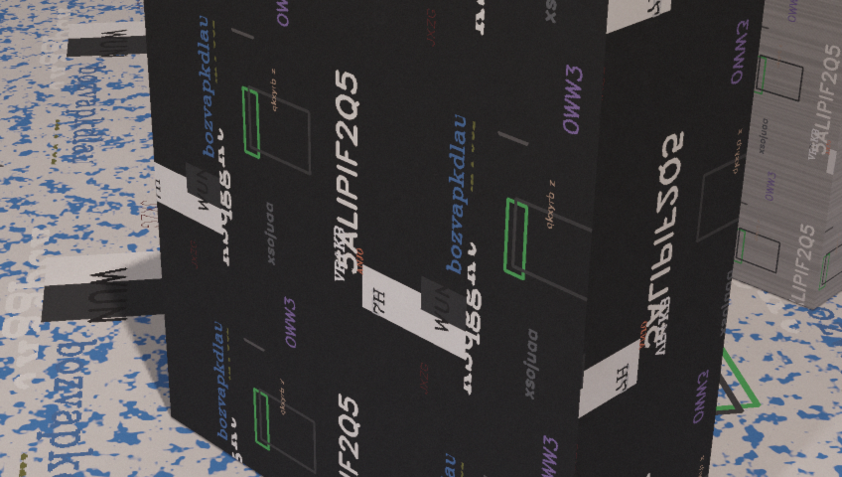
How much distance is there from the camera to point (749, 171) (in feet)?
1.989

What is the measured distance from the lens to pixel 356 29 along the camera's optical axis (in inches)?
15.94

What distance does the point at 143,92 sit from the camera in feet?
2.604

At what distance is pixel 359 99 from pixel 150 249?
0.828 ft

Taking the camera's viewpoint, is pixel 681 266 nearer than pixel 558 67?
No

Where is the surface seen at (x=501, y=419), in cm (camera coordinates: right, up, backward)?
(2.1, -4.7, -41.3)

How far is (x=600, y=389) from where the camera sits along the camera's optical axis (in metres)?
0.395

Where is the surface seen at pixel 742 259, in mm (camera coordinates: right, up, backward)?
(126, -8, -622)

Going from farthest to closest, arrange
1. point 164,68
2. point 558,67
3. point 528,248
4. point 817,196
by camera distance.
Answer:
point 817,196
point 164,68
point 528,248
point 558,67

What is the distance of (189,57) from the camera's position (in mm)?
461

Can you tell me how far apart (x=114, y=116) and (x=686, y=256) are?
426 mm

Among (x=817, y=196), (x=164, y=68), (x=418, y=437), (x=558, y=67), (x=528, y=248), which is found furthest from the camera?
(x=817, y=196)

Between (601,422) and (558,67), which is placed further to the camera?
(601,422)

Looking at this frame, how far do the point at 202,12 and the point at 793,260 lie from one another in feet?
0.875

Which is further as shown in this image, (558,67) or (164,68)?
(164,68)

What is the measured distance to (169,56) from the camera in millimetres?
468

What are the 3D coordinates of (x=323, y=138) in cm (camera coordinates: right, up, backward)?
(-2.6, 2.7, -42.9)

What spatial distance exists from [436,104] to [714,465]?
18.7 cm

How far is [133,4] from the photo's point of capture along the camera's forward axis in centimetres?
91.4

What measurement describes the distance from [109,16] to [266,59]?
484mm

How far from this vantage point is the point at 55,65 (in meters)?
0.826

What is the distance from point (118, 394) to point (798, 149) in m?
0.262

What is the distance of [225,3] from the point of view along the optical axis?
44.0cm
